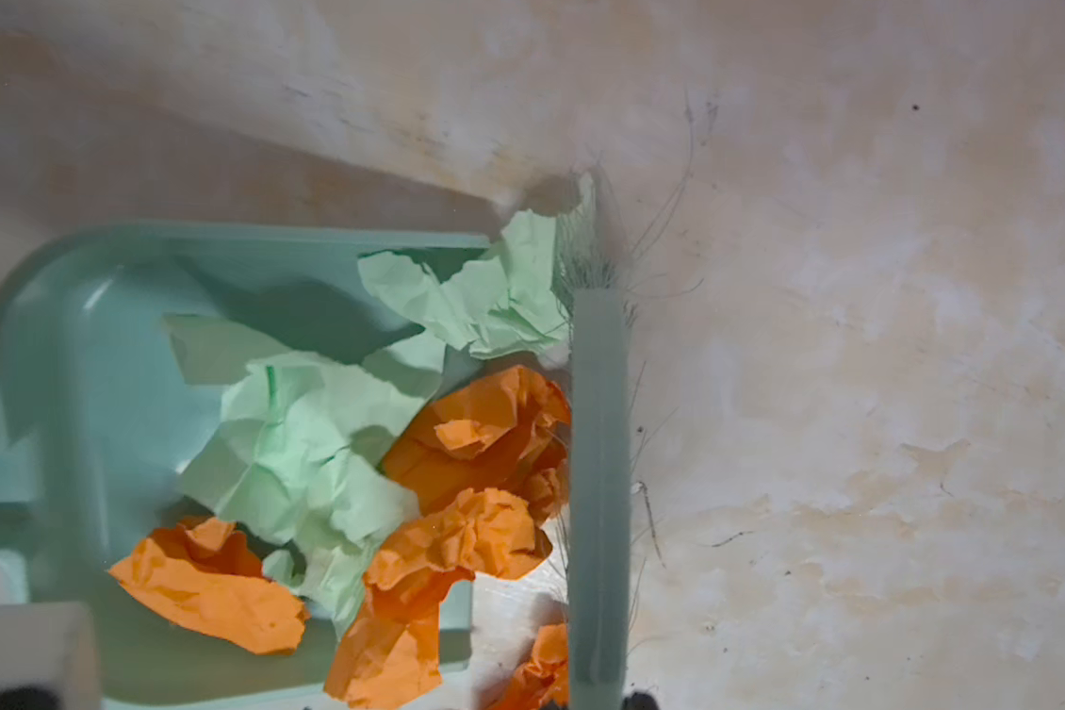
How big is the stray orange scrap @ (x=190, y=569) along its longest side in cm?

Looks like 5.3 cm.

Between the stray orange scrap @ (x=190, y=569) and the teal dustpan @ (x=58, y=490), how far is it in cm?

It comes to 4.4 cm.

How far away from the viewer does the stray orange scrap @ (x=190, y=569) sit in cm?

The camera is 19.0 cm from the stray orange scrap @ (x=190, y=569).

Can you tell how far the teal dustpan is from the camera in cm?

It's 18.7 cm away.

